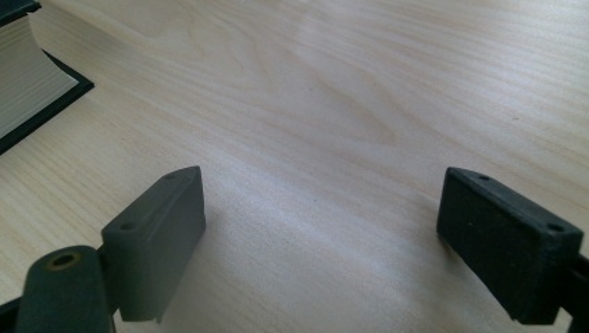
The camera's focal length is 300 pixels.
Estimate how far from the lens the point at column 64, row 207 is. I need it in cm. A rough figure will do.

roughly 11 cm

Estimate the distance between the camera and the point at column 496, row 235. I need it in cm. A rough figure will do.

roughly 7 cm

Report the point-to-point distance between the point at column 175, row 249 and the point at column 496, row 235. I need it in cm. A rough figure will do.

roughly 7 cm

